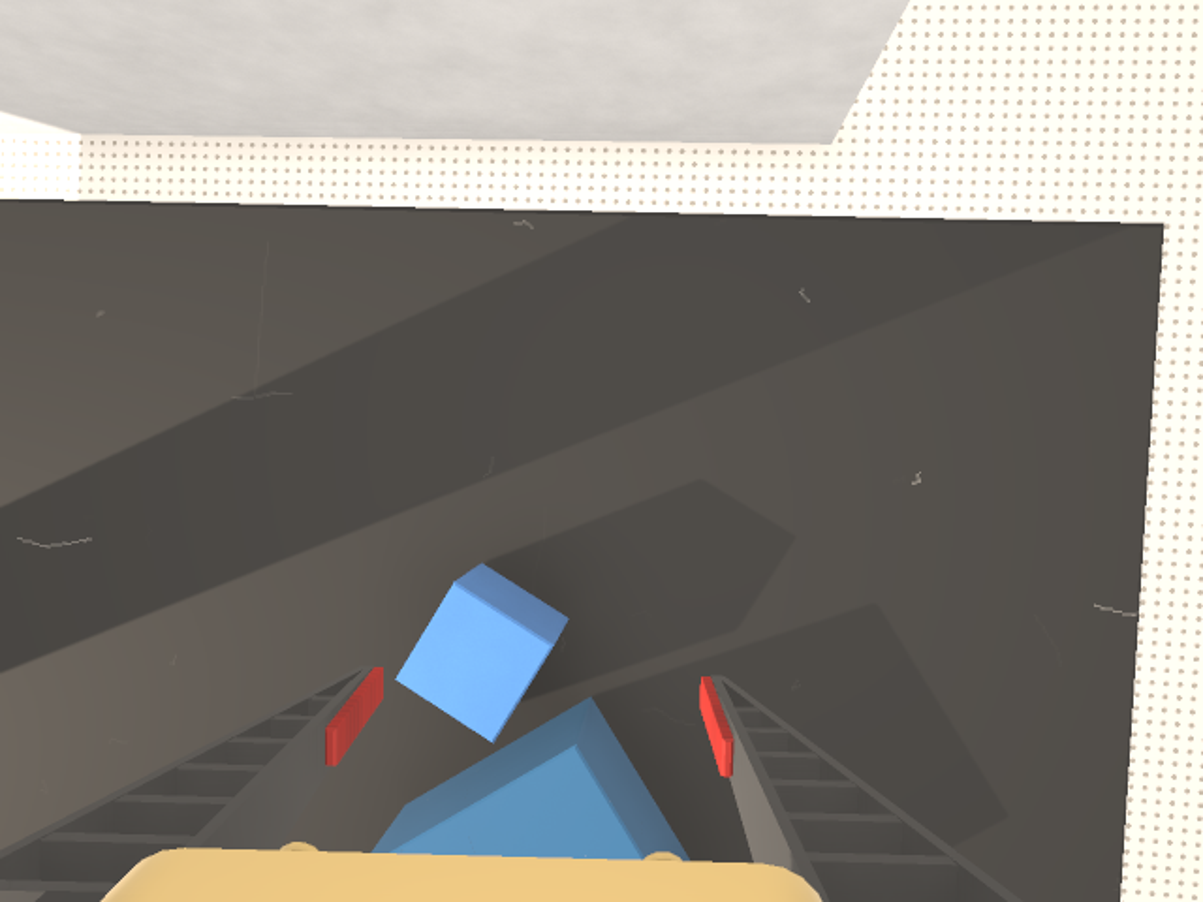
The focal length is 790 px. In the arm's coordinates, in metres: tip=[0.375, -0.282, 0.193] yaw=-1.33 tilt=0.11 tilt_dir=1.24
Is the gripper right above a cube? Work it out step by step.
Cube: pixel (482, 651)
Where the gripper would land: (601, 571)
Error right in the image ~ -0.035 m
Error up in the image ~ -0.020 m
Image right, in the arm's axes = (cos(yaw), sin(yaw)) = (cos(-1.33), sin(-1.33)) = (0.238, -0.971)
Image up, in the arm's axes = (-sin(yaw), cos(yaw)) = (0.971, 0.238)
Move = error right * image right + error up * image up = -0.035 * (0.238, -0.971) + (-0.020) * (0.971, 0.238) = (-0.028, 0.029) m
Goal = tip + move = (0.375, -0.282) + (-0.028, 0.029) = (0.347, -0.253) m
Distance to move = sqrt((-0.028)**2 + 0.029**2) = 0.040 m
Lined up (within 0.02 m)? 0.040 >= 0.02, so no
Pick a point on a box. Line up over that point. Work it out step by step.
Box: pixel (540, 801)
Where the gripper would land: (601, 571)
Error right in the image ~ -0.014 m
Error up in the image ~ -0.064 m
Image right, in the arm's axes = (cos(yaw), sin(yaw)) = (cos(-1.33), sin(-1.33)) = (0.238, -0.971)
Image up, in the arm's axes = (-sin(yaw), cos(yaw)) = (0.971, 0.238)
Move = error right * image right + error up * image up = -0.014 * (0.238, -0.971) + (-0.064) * (0.971, 0.238) = (-0.065, -0.002) m
Goal = tip + move = (0.375, -0.282) + (-0.065, -0.002) = (0.310, -0.284) m
Distance to move = sqrt((-0.065)**2 + (-0.002)**2) = 0.065 m
Lined up before moving (within 0.02 m)? 0.065 >= 0.02, so no
